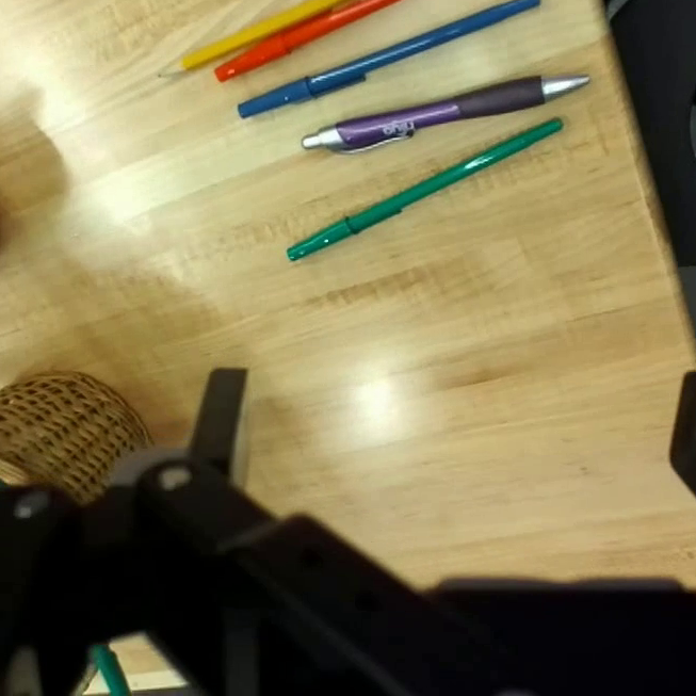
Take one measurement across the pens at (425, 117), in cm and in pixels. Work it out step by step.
Actual size: about 13.7 cm
Edge pixels: (303, 147), (589, 78)
Size in the image = sqrt((589 - 303)^2 + (147 - 78)^2) = 294 px
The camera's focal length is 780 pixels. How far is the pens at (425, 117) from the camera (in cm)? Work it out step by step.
Distance = focal length * actual size / size in the image = 780 * 13.7 / 294 = 36.3 cm
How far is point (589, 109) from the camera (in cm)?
36.2
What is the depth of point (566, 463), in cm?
44.7
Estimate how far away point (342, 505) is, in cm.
50.0
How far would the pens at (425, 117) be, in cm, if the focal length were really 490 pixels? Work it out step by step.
Distance = focal length * actual size / size in the image = 490 * 13.7 / 294 = 22.8 cm
